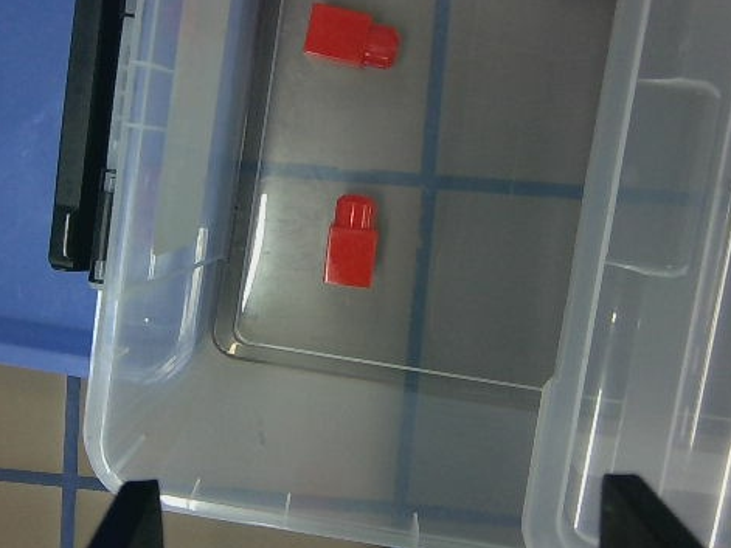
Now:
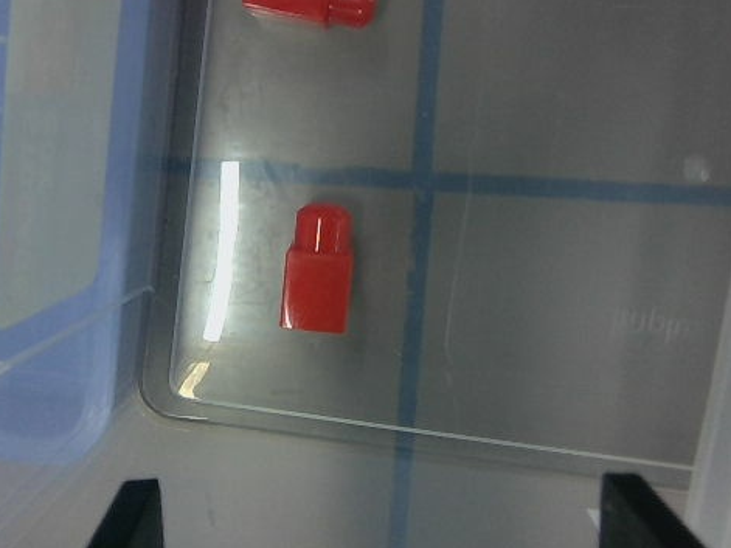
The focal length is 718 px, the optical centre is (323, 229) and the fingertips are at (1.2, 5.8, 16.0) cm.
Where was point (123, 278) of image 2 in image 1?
[208, 245]
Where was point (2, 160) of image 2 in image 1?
[165, 146]
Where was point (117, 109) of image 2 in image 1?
[216, 121]
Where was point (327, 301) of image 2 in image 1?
[358, 264]
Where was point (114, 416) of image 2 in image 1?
[194, 352]
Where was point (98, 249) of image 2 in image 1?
[199, 218]
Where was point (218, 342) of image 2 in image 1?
[272, 298]
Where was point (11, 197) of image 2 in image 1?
[162, 172]
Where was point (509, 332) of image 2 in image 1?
[491, 296]
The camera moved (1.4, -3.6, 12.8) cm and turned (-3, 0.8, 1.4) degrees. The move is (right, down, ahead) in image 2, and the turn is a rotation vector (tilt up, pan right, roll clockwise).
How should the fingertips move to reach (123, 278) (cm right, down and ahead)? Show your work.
Same point in image 1: (208, 245)
Lens distortion: small
With the camera's turn undone = (208, 245) rotated by (3, -0.8, -1.4) degrees = (198, 210)
Parallax in x = 198 - 123 = 75 px
Pixels from centre = 198 - 323 = -125 px
Depth = (focal length · move right - pixels from centre · move ahead) / parallax = (718 · 1.4 - (-125) · 12.8) / 75 = (1005.2 - (-1600)) / 75 = 2605.2 / 75 = 34.7 cm
Right of the camera = (x - centre x) · depth / focal length = (123 - 323) · 34.7 / 718 = -9.7 cm
Down from the camera = (y - centre y) · depth / focal length = (278 - 229) · 34.7 / 718 = 2.4 cm
Offset = (right, down, depth) - fingertips = (-9.7, 2.4, 34.7) - (1.2, 5.8, 16.0) = (-10.9, -3.4, 18.7) cm
Between the fingers? no
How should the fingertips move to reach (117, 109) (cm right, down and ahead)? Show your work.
Same point in image 1: (216, 121)
Lens distortion: small
With the camera's turn undone = (216, 121) rotated by (3, -0.8, -1.4) degrees = (202, 85)
Parallax in x = 202 - 117 = 85 px
Pixels from centre = 202 - 323 = -121 px
Depth = (focal length · move right - pixels from centre · move ahead) / parallax = (718 · 1.4 - (-121) · 12.8) / 85 = (1005.2 - (-1548.8)) / 85 = 2554 / 85 = 30.0 cm
Right of the camera = (x - centre x) · depth / focal length = (117 - 323) · 30.0 / 718 = -8.6 cm
Down from the camera = (y - centre y) · depth / focal length = (109 - 229) · 30.0 / 718 = -5.0 cm
Offset = (right, down, depth) - fingertips = (-8.6, -5.0, 30.0) - (1.2, 5.8, 16.0) = (-9.8, -10.8, 14.0) cm
Between the fingers? no
